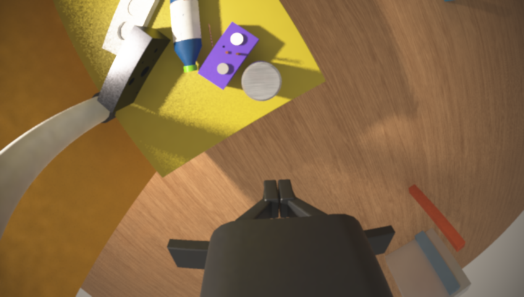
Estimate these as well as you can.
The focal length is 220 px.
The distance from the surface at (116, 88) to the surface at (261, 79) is 31 centimetres.
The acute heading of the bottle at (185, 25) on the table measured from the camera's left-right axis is 86 deg.
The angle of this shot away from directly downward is 24 deg.
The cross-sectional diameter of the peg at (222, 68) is 2 centimetres.
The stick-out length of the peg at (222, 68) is 1 centimetre.
